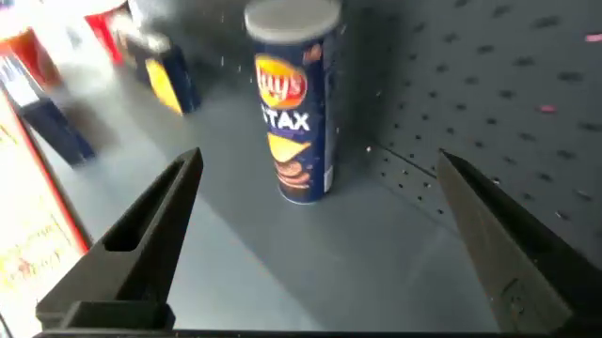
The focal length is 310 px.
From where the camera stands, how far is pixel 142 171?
39.5 centimetres

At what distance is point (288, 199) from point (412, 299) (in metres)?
0.163

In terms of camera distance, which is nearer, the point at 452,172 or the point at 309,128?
the point at 452,172

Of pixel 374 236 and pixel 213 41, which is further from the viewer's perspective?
pixel 213 41

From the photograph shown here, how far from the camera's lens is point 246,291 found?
0.946 feet

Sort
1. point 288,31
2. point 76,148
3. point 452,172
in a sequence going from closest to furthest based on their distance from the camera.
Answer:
point 452,172 → point 288,31 → point 76,148

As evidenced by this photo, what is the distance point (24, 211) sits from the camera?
372mm

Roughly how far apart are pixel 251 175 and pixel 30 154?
325 mm

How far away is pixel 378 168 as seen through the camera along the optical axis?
34.3cm

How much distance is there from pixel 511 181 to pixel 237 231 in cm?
25.3

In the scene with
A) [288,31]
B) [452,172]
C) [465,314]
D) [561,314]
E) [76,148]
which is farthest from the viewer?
[76,148]

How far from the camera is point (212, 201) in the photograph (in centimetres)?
35.8

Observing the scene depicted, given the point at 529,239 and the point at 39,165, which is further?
the point at 39,165

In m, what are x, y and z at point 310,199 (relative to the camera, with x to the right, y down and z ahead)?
(0.013, 0.033, 0.345)

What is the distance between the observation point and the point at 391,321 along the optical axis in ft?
0.874

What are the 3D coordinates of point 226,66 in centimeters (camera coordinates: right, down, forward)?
(-10.6, -15.1, 44.2)

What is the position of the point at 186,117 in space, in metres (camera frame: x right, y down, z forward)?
(-0.168, -0.079, 0.457)

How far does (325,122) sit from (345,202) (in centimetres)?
11.2

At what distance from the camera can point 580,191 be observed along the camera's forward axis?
0.176 meters

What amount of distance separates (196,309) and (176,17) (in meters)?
0.413

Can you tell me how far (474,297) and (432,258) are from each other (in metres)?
0.046

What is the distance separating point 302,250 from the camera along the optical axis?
1.030ft

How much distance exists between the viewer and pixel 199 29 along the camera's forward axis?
1.387 feet
